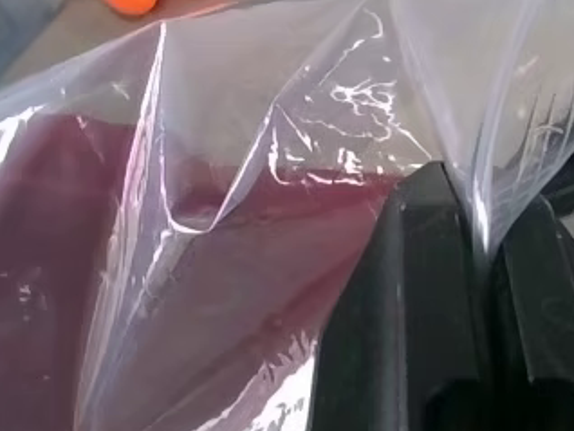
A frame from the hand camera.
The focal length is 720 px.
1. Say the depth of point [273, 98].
12.2 cm
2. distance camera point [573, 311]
6.5 cm
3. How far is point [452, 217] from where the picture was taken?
7.4 cm
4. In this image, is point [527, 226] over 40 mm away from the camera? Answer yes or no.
Yes
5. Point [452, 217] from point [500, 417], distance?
2.1 cm
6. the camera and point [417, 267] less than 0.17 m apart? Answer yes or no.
Yes
